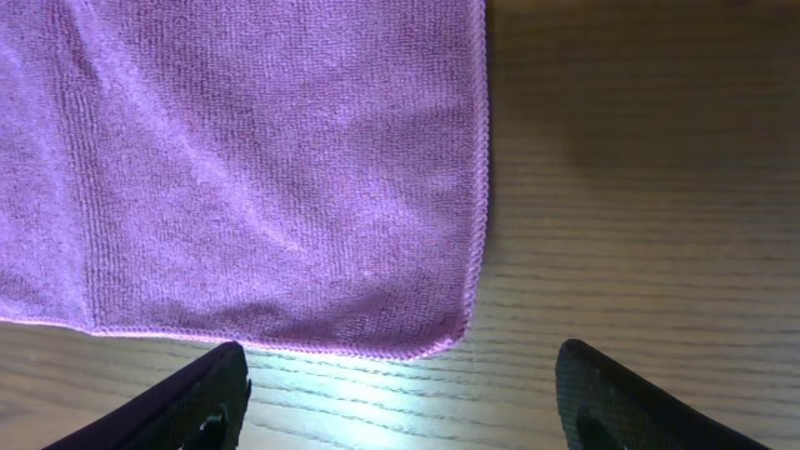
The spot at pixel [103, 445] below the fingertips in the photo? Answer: Yes.
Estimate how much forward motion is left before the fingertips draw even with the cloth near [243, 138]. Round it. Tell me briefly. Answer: Approx. 8 centimeters.
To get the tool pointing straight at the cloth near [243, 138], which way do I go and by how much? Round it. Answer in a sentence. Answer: Jog 6 centimeters left and 4 centimeters up.
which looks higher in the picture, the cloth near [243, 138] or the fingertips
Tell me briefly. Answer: The cloth near [243, 138] is higher in the picture.
